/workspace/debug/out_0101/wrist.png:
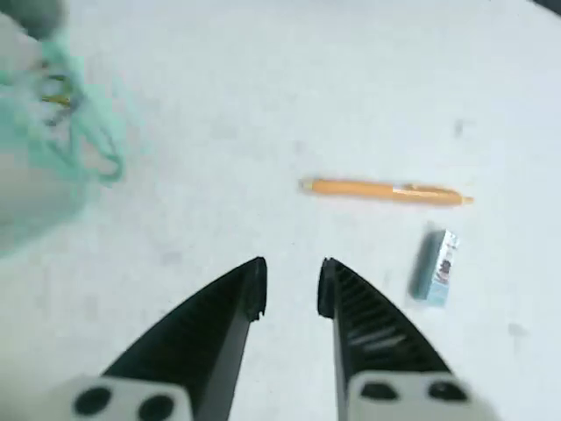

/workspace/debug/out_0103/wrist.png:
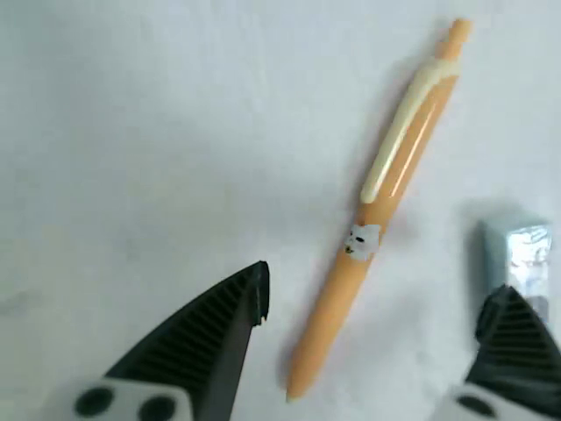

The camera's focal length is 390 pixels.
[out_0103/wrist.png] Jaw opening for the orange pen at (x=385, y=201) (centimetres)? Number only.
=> 1.4
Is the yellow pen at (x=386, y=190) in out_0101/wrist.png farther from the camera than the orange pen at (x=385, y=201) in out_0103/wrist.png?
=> Yes
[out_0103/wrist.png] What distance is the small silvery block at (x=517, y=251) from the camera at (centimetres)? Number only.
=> 14.8
